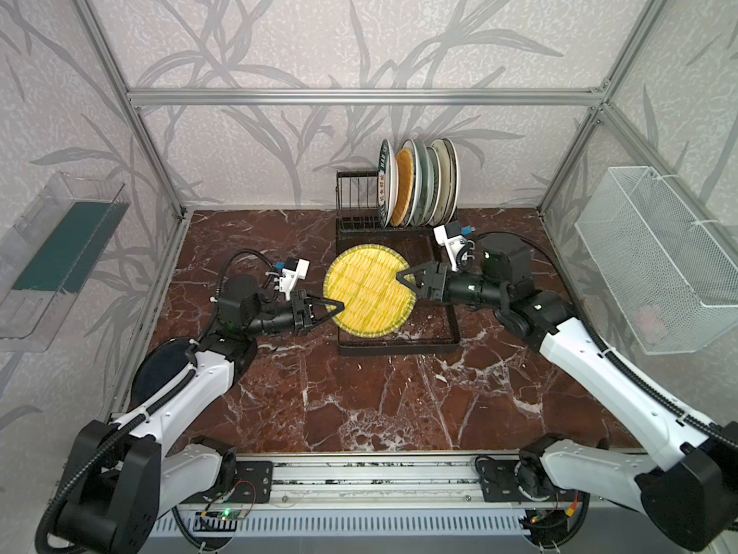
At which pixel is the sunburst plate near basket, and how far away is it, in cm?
(439, 143), 84.8 cm
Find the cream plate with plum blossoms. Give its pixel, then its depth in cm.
(450, 169), 79.2 cm
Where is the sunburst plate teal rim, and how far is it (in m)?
(450, 148), 0.812 m
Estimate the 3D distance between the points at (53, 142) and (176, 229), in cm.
53.2
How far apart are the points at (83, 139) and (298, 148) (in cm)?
52.4
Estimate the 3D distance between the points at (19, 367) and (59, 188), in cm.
34.4
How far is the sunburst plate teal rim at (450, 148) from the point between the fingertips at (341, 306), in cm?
40.3
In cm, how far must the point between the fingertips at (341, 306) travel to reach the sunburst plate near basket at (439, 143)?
41.9
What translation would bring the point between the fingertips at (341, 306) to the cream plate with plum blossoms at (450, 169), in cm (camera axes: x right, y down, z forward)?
22.5, -27.6, 4.9
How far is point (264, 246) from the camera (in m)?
1.161
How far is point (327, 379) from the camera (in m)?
0.899
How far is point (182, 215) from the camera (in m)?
1.265
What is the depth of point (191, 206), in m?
1.286
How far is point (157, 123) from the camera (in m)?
1.044
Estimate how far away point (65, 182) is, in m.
0.782
